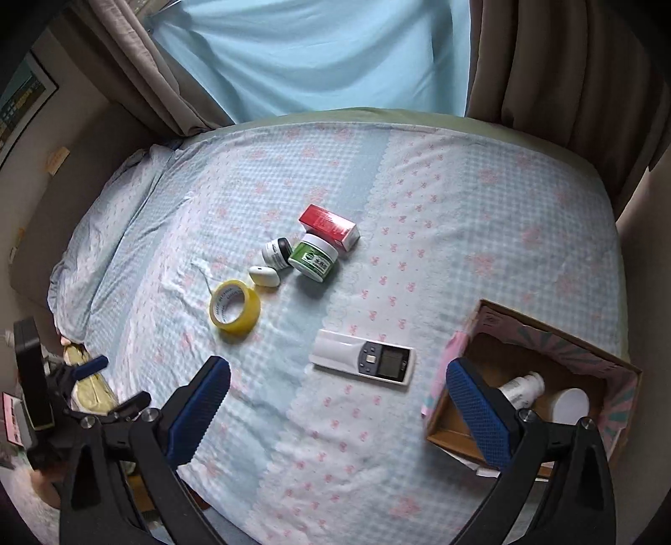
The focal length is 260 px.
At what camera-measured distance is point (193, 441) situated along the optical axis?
0.070 metres

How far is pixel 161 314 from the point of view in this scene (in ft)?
1.789

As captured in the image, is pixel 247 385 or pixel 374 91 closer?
pixel 247 385

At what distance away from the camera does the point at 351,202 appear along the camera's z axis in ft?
1.634

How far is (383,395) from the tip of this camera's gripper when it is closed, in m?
0.268

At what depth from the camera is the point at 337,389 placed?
378mm

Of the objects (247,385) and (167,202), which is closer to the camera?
(247,385)

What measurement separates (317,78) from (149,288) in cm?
92.6

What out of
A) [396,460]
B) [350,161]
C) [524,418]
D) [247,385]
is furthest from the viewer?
[350,161]

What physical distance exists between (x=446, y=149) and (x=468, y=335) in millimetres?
430

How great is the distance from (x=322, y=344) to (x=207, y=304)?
0.939 ft

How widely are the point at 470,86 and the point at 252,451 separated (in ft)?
3.183

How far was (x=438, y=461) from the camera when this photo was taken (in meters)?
0.290

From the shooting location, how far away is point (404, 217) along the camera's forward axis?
45.0cm

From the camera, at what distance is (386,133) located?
0.538 metres

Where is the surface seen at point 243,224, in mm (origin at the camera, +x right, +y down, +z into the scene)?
(-219, -144, 563)

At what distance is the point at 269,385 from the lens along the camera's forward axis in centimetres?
40.8

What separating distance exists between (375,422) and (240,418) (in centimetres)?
23.6

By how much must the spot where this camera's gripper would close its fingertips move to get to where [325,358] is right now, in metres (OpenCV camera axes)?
(-0.018, 0.075, 0.260)

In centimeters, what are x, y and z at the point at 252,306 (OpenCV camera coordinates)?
(-15.2, 3.7, 45.0)

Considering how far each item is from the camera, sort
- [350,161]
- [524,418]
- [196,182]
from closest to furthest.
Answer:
[524,418], [350,161], [196,182]

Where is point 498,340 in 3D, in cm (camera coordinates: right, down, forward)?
(23.9, 8.1, 32.1)

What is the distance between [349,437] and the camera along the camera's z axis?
0.343 metres

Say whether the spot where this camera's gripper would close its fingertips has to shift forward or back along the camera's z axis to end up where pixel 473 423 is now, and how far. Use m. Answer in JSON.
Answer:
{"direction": "back", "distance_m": 0.049}

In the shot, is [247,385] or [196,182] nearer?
[247,385]

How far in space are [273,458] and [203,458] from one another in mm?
168

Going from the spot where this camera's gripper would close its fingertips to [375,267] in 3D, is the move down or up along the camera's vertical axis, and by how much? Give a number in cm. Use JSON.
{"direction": "up", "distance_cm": 6.8}
